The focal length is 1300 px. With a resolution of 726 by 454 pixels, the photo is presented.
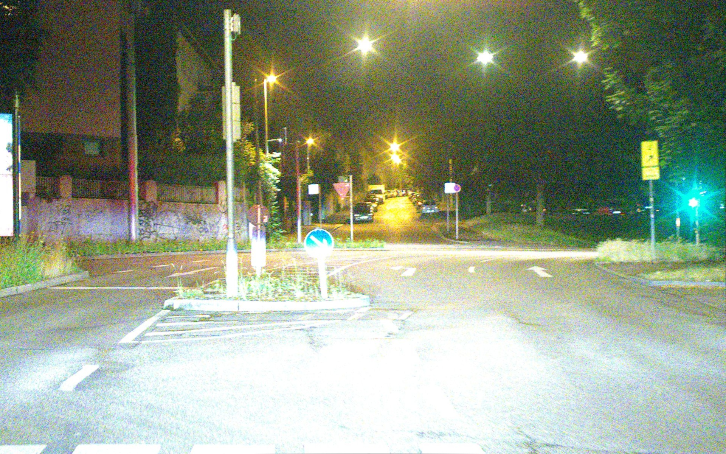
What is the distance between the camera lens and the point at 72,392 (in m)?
10.3

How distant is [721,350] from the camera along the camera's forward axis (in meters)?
13.6

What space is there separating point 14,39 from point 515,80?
50.2 m

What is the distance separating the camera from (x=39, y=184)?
44.9m

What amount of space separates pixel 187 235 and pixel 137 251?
10.4m

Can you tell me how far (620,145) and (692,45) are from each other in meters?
50.1

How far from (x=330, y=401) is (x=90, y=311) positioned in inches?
358

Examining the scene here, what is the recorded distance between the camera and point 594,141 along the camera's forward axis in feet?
242

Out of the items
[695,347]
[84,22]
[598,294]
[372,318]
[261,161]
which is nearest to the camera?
[695,347]

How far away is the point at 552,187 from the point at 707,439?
219 ft

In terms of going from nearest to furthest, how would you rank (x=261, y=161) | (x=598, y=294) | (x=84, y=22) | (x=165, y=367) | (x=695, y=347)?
1. (x=165, y=367)
2. (x=695, y=347)
3. (x=598, y=294)
4. (x=84, y=22)
5. (x=261, y=161)

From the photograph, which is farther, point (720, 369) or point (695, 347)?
point (695, 347)

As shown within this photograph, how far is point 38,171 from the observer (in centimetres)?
4494

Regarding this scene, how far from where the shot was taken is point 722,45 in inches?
951

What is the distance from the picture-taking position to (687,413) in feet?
30.9

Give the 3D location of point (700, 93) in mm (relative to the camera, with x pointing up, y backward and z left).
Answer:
(2331, -23561, -6178)

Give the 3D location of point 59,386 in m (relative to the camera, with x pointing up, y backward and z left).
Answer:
(-1.33, -10.64, 2.47)

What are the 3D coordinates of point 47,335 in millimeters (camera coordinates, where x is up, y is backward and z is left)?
(-1298, -15003, 3628)

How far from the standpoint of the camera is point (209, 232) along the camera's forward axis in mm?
50912

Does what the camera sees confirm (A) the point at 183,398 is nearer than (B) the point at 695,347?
Yes

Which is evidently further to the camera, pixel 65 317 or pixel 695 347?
pixel 65 317

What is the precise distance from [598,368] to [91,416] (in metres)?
5.02

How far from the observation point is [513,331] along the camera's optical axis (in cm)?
1506
